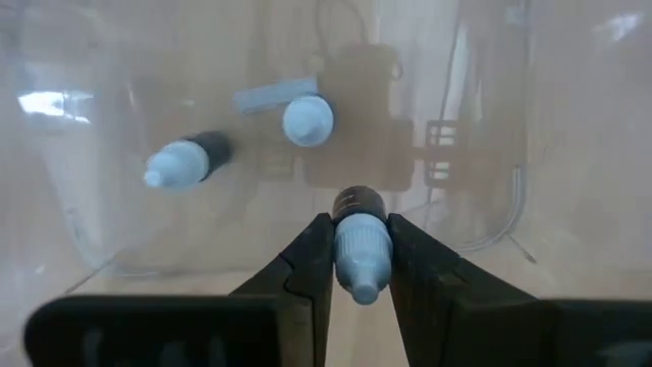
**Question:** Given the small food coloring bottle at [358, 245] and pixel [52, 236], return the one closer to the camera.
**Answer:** small food coloring bottle at [358, 245]

